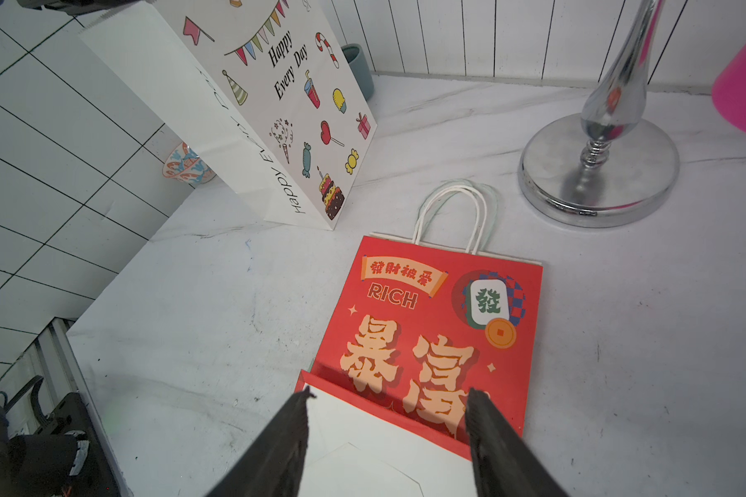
Centering the tool tip on the white paper bag at pixel (236, 68) calls for a sideways translation of 5.6 inches left.
Pointing the TCP at the white paper bag at pixel (236, 68) means moving it in the image up.
Looking down the gripper's axis, the fingertips are behind the white paper bag at pixel (236, 68) by 9.3 inches.
